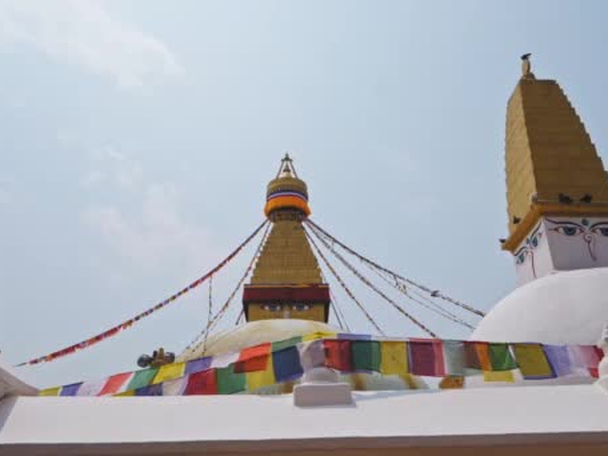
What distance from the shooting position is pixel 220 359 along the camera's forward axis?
5.85 meters

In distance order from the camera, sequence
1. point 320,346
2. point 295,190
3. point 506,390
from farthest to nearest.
point 295,190, point 320,346, point 506,390

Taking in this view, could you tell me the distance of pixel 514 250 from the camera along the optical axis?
36.1 ft

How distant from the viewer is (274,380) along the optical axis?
542 centimetres

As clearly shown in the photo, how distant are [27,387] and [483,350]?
13.4 feet

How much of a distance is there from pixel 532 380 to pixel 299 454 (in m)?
3.42

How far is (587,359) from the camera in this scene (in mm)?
5694

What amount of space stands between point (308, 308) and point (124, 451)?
46.1 feet

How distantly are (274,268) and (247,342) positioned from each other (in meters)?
9.43

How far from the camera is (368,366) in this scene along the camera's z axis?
18.2 ft

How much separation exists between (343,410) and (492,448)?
923mm

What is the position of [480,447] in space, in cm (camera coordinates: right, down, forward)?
(103, 128, 325)

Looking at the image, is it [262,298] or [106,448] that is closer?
[106,448]

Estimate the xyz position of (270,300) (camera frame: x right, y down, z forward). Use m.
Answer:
(-1.02, 2.20, 17.00)

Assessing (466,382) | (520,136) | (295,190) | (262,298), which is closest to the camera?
(466,382)

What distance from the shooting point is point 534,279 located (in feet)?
32.9

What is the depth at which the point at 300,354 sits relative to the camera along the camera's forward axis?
214 inches

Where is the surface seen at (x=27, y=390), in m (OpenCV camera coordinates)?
(-1.87, 1.10, 3.83)

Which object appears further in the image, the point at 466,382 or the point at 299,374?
the point at 466,382

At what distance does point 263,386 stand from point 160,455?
7.73 feet

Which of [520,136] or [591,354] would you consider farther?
[520,136]

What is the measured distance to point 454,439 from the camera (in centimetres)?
323

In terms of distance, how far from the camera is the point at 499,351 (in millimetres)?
5639
